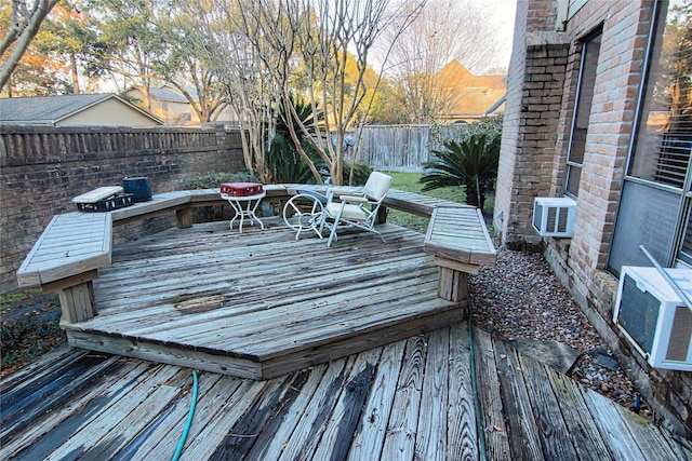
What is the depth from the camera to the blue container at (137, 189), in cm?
371.9
